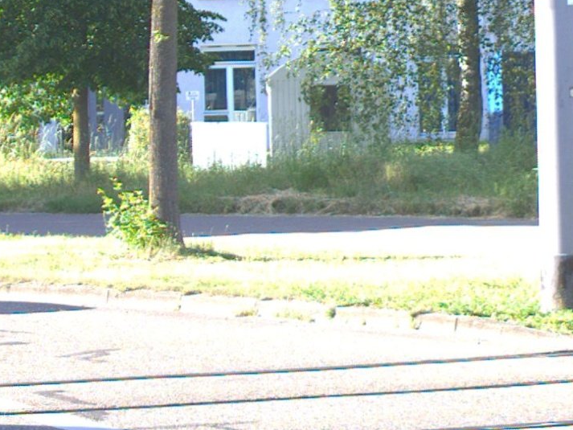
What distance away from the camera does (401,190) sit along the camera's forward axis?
33.0 metres

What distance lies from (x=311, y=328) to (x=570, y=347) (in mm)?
2412

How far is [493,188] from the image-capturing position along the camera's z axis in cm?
3228

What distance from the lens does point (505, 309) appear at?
18832 millimetres

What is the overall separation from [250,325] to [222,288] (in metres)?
1.96

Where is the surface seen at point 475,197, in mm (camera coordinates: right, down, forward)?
(2186, -202, 31875)

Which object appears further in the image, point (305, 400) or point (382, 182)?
point (382, 182)

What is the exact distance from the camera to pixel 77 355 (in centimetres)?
1692

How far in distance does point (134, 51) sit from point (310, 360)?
22470 millimetres

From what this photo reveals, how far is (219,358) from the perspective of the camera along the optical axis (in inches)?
656

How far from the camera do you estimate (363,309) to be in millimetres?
19650

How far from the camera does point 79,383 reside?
15173 millimetres

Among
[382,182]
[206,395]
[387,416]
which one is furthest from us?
[382,182]

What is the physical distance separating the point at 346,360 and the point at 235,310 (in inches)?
171

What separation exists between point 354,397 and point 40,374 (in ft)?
7.10

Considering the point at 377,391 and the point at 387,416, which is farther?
the point at 377,391

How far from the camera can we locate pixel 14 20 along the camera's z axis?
41861mm

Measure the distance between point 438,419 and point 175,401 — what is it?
164 cm

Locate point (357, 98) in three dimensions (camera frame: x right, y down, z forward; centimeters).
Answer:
(125, -204, 4832)

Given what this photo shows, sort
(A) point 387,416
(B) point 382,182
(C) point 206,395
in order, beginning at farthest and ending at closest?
(B) point 382,182 → (C) point 206,395 → (A) point 387,416

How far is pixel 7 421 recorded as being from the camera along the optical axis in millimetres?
13412

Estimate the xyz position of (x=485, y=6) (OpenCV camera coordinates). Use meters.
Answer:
(3.08, -3.21, 42.69)
